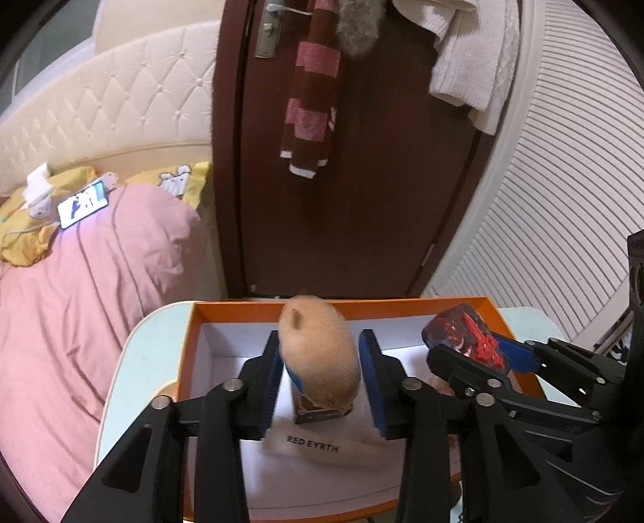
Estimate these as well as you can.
Question: What's nearer the camera in this picture, the slab at (463, 334) or the tan plush hamster toy at (322, 354)?
Answer: the tan plush hamster toy

Question: distance the dark red door at (362, 161) and the slab at (463, 334)
Report lengths in inches.
Answer: approx. 23.1 inches

Question: the depth at pixel (259, 201)? Report lengths in inches.
Answer: approx. 26.0 inches

Question: distance from camera to the pale blue table at (149, 354)? Report lengths in inches.
Answer: approx. 6.3 inches

Question: How far is pixel (182, 115) from me, looking through this camera? Report lengths in inches.
Answer: approx. 17.5 inches

Question: So how far away from us is the orange box at (387, 304) in this picture? Report lengths in inches.
Answer: approx. 6.3 inches

Question: I'm trying to figure out if the white tube marked RED EARTH at (318, 441) or the dark red door at (362, 161) is closer to the camera. Which?
Answer: the white tube marked RED EARTH

Question: Is the camera more than 20 inches away from pixel (133, 341)? Answer yes or no.
Answer: no

